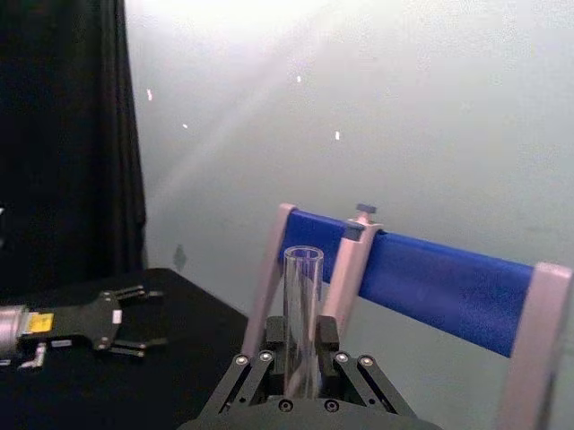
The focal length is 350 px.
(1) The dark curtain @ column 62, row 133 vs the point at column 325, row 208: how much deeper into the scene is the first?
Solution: 13.9 inches
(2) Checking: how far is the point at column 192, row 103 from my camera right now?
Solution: 30.0 inches
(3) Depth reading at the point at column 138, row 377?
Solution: 20.3 inches
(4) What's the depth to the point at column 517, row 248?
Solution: 13.9 inches
